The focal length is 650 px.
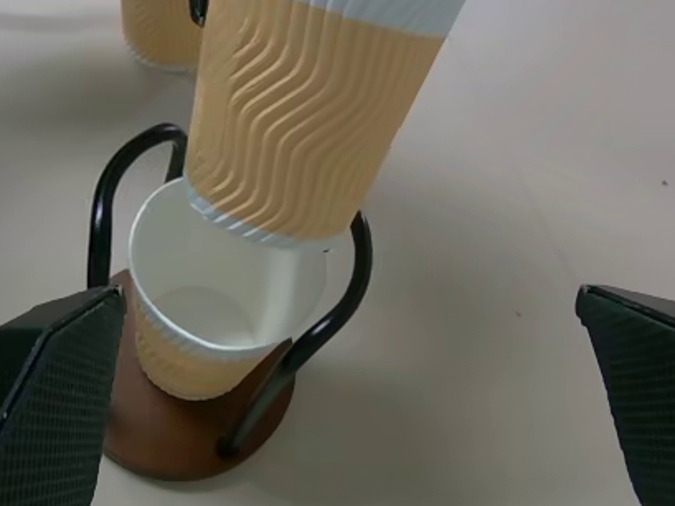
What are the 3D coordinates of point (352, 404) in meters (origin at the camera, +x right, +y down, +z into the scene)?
(0.007, 0.072, 0.316)

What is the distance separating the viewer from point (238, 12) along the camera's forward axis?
15.2 centimetres

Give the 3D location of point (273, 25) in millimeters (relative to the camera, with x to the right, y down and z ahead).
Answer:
(-15, -53, 149)

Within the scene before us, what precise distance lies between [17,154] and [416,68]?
0.25 m

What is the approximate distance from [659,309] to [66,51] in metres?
0.37

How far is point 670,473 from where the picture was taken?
85mm

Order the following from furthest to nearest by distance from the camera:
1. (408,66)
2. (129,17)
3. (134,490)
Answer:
(129,17), (134,490), (408,66)

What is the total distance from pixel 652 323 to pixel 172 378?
0.673 feet

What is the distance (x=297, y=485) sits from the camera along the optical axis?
0.29 metres

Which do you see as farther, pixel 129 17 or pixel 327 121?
pixel 129 17

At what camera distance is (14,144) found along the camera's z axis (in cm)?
33.1

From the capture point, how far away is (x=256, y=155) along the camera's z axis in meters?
0.17

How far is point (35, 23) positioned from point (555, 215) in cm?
34.8

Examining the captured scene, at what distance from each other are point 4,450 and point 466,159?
400mm

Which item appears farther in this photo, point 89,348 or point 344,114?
point 344,114

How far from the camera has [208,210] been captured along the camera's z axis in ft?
0.61

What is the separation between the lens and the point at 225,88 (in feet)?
0.54

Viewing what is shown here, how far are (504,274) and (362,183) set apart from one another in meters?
0.23

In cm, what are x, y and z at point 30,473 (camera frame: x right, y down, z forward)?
(-3.2, 2.3, 6.6)

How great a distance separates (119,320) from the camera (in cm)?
10.0

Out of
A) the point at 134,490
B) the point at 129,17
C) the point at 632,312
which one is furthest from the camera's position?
the point at 129,17

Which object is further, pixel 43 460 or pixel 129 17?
pixel 129 17

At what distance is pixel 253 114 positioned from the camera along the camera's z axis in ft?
0.54
